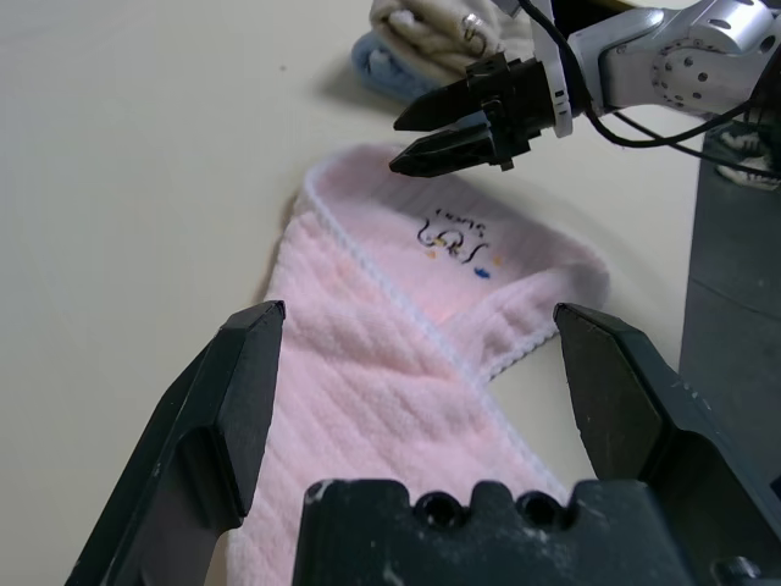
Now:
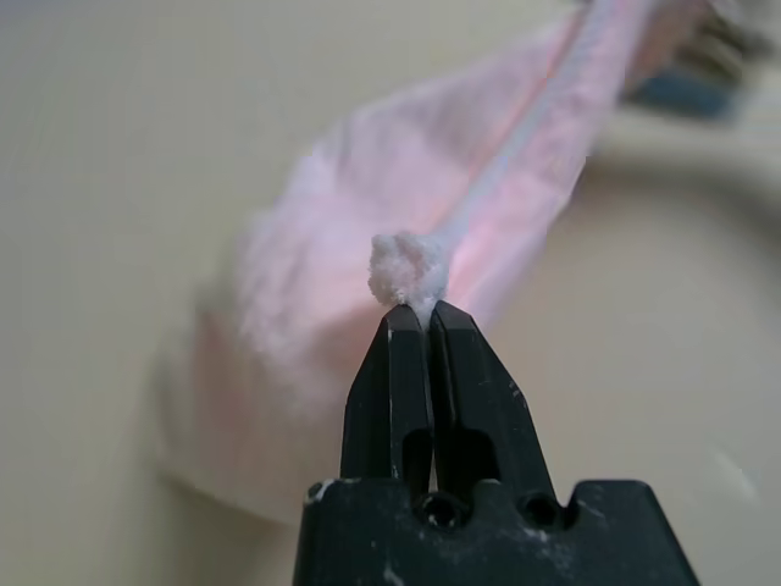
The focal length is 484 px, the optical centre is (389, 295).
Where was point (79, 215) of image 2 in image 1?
out of view
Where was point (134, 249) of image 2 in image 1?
out of view
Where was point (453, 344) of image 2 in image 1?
on the gripper
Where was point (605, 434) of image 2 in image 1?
hidden
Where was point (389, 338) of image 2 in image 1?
on the gripper
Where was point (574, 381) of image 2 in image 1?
hidden
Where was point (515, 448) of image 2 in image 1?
on the gripper
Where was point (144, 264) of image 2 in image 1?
out of view
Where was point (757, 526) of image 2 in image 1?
out of view
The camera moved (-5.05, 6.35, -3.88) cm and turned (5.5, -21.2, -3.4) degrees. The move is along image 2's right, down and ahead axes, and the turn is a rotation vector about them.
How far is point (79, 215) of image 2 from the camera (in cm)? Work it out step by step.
Same point in image 1: out of view, so can't triangulate
Depth ≈ 36.7 cm
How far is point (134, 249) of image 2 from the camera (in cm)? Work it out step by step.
Same point in image 1: out of view, so can't triangulate
Depth ≈ 33.7 cm
